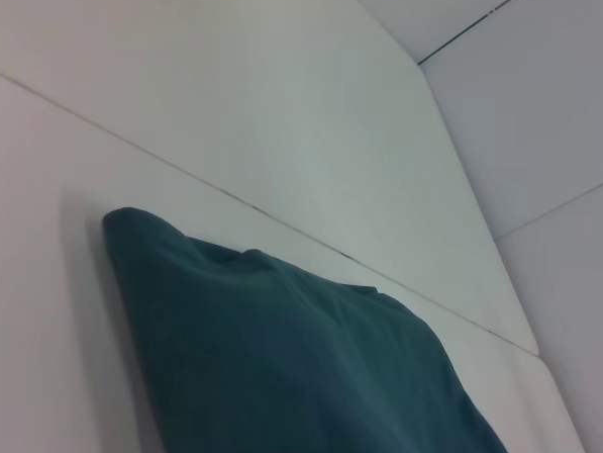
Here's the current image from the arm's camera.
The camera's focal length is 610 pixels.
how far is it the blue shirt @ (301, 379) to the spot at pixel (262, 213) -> Roughly 18.6 cm.
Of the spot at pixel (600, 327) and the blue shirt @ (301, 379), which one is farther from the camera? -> The spot at pixel (600, 327) lies farther out.
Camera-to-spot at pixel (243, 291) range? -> Somewhere near 28.8 cm.
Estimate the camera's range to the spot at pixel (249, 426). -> Close to 25.4 cm.
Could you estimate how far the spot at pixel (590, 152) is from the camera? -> Approximately 88.5 cm.
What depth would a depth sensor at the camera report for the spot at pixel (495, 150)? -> Approximately 99.1 cm.
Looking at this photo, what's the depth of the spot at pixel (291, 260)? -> The camera is 43.3 cm from the spot at pixel (291, 260).
